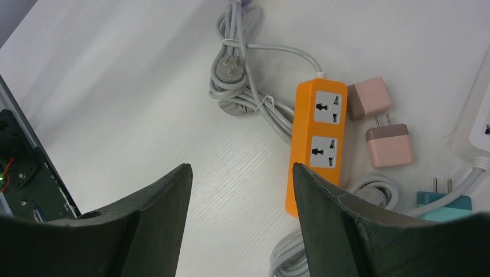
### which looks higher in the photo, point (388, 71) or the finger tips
In the photo, point (388, 71) appears higher than the finger tips.

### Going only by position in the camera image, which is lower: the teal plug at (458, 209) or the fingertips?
The teal plug at (458, 209) is lower in the camera image.

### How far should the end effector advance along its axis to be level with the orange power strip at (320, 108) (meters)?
Still 0.118 m.

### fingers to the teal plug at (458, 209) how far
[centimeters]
My estimate: 23.8 cm.

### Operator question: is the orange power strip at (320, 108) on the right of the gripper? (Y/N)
Y

